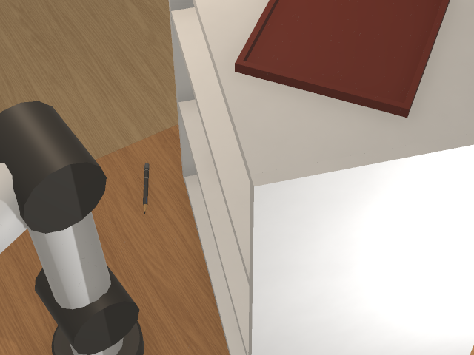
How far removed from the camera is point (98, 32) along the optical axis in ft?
9.143

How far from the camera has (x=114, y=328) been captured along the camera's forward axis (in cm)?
128.9

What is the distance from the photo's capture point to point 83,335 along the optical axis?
1.251 metres

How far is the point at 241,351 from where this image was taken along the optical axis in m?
1.405

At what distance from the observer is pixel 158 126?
254.6 cm

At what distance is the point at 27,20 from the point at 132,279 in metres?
1.540

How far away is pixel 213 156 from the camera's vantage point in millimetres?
1154

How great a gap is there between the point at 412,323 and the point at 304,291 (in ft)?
0.659

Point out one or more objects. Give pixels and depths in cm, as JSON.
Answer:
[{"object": "pencil", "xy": [146, 186], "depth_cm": 161.5}]

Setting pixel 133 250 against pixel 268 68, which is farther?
pixel 133 250

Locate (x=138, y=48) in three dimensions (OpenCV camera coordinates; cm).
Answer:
(-29.2, -38.2, 274.2)

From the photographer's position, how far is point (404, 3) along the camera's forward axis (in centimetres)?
104.2

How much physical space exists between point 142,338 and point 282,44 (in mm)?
590

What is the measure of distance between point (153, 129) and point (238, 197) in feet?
4.766

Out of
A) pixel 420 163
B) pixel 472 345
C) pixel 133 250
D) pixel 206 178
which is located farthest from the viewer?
pixel 133 250

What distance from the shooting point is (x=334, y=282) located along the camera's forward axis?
1055mm

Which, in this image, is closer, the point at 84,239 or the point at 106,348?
the point at 84,239

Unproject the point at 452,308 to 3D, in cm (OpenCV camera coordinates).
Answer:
(27.3, 16.5, 117.4)
